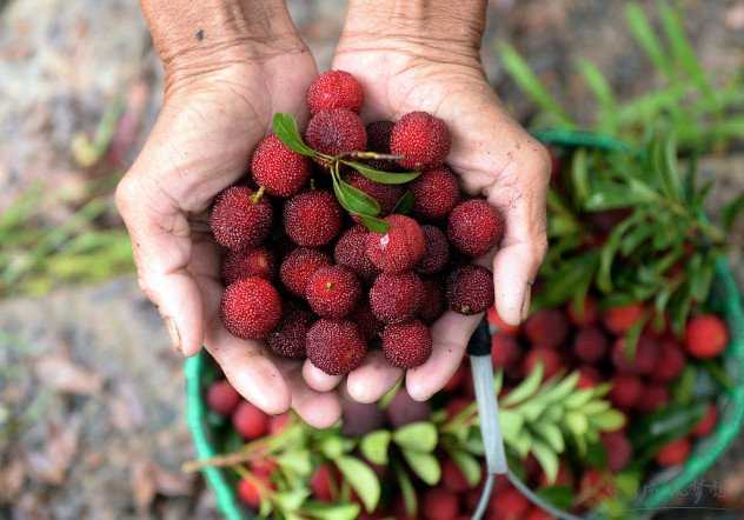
Input: In terms of depth, which comes first from the camera: the red bayberry fruit at (420,140) or the green leaf at (531,84)?
Output: red bayberry fruit
Input: Next, the distance between the green leaf at (531,84) and the red bayberry fruit at (420,140). [m]
Output: 0.21
Input: From the pile of red bayberry at (353,247), how far is point (171,258) in m?
Output: 0.08
